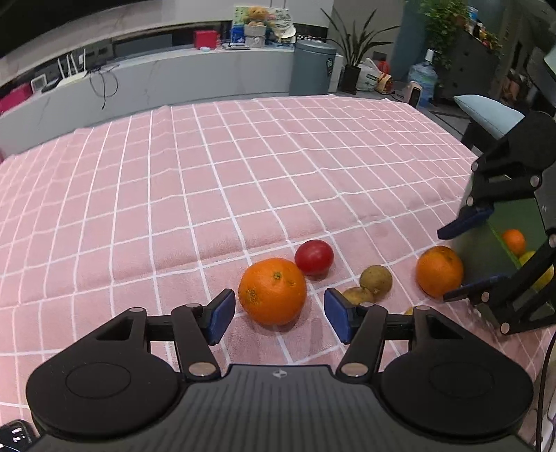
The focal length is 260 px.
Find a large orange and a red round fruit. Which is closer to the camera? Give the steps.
Large orange: pixel (273, 291), depth ≈ 15.6 cm
Red round fruit: pixel (313, 257), depth ≈ 19.7 cm
Depths: 15.6 < 19.7
Answer: large orange
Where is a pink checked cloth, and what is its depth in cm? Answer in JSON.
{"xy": [209, 181], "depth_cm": 27.2}
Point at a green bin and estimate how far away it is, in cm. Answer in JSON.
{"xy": [487, 250], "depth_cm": 15.8}
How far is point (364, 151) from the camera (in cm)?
35.8
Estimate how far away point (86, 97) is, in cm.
100.9
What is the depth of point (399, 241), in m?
0.244
